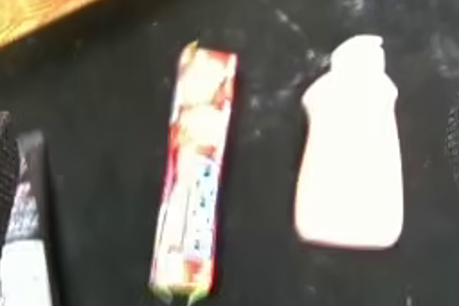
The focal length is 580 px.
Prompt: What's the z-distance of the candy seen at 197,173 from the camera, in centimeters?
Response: That's 30 centimeters.

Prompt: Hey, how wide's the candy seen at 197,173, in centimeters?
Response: 3 centimeters wide.

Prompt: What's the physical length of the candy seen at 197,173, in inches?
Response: Maybe 5 inches.

